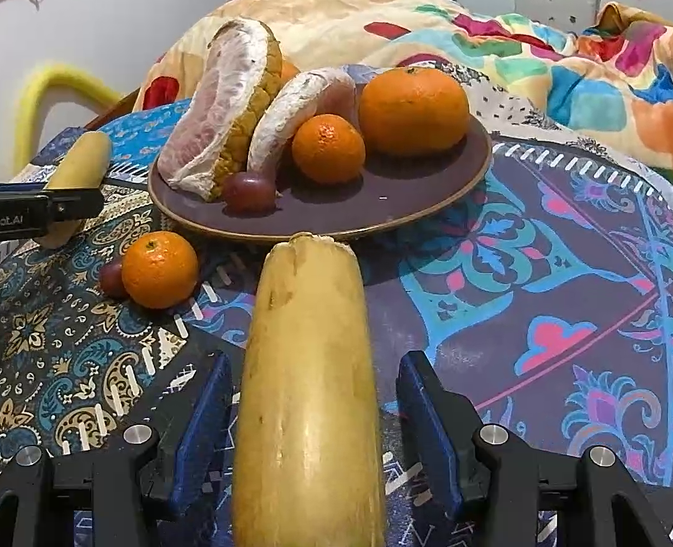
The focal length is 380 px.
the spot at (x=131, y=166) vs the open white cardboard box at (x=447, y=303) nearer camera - Not in view.
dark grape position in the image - (x=249, y=191)
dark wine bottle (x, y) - No dark wine bottle visible.
